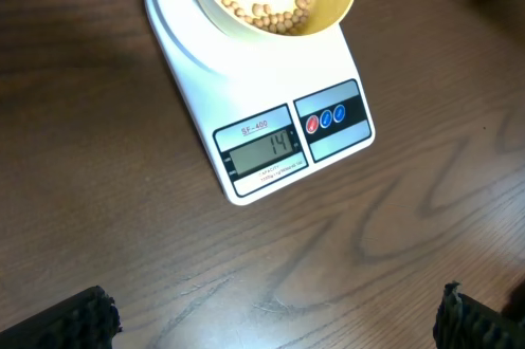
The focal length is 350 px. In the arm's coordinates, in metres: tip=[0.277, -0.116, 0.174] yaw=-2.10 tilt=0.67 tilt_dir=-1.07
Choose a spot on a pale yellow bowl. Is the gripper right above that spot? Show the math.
Pale yellow bowl: at (239, 32)
Going straight down, the gripper lands at: (188, 256)
Error right in the image: about 0.017 m
Error up in the image: about 0.147 m
Image right, in the arm's axes = (cos(yaw), sin(yaw)) = (cos(-2.10), sin(-2.10)) = (-0.505, -0.863)
Image up, in the arm's axes = (-sin(yaw), cos(yaw)) = (0.863, -0.505)
Move = error right * image right + error up * image up = 0.017 * (-0.505, -0.863) + 0.147 * (0.863, -0.505) = (0.118, -0.089) m
New position = tip + move = (0.277, -0.116) + (0.118, -0.089) = (0.395, -0.205) m
Distance to move = sqrt(0.118^2 + (-0.089)^2) = 0.148 m
Lined up (within 0.02 m)? 0.148 >= 0.02, so no
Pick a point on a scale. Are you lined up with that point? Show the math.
Scale: at (274, 98)
Going straight down, the gripper lands at: (188, 256)
Error right in the image: about 0.059 m
Error up in the image: about 0.125 m
Image right, in the arm's axes = (cos(yaw), sin(yaw)) = (cos(-2.10), sin(-2.10)) = (-0.505, -0.863)
Image up, in the arm's axes = (-sin(yaw), cos(yaw)) = (0.863, -0.505)
Move = error right * image right + error up * image up = 0.059 * (-0.505, -0.863) + 0.125 * (0.863, -0.505) = (0.078, -0.114) m
New position = tip + move = (0.277, -0.116) + (0.078, -0.114) = (0.355, -0.230) m
Distance to move = sqrt(0.078^2 + (-0.114)^2) = 0.138 m
Lined up (within 0.02 m)? 0.138 >= 0.02, so no
